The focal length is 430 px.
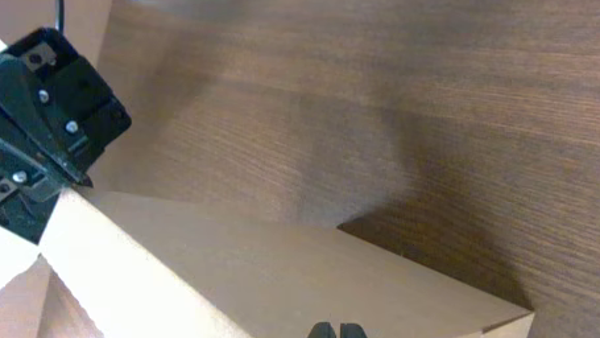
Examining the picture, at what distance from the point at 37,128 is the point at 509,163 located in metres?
0.29

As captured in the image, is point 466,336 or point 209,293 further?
point 466,336

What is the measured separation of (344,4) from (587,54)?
0.24 m

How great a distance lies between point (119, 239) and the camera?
19.7 centimetres

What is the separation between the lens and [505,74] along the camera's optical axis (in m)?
0.31

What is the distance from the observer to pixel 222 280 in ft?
0.54

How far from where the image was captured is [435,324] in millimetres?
186

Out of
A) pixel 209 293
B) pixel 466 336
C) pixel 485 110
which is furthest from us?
pixel 485 110

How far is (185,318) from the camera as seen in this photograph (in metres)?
0.15

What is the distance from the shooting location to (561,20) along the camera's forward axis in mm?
291

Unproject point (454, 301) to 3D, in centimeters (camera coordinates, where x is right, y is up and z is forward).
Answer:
(9.0, -7.7, 23.9)

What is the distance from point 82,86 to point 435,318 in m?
0.24

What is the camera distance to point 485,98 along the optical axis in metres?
0.32

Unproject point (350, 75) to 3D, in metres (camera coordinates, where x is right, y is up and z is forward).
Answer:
(0.051, 0.092, 0.426)

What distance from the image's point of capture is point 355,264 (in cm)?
26.0

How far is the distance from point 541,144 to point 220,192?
38.2 centimetres

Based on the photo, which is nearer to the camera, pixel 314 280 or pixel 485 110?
pixel 314 280

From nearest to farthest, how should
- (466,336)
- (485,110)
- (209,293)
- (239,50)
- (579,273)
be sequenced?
(209,293), (466,336), (579,273), (485,110), (239,50)

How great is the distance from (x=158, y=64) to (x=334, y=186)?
44.6 cm

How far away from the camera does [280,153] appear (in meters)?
0.48

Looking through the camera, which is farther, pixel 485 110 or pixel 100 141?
pixel 485 110

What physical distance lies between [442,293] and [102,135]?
228mm

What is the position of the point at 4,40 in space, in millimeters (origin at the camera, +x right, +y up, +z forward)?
(-521, 227, 812)
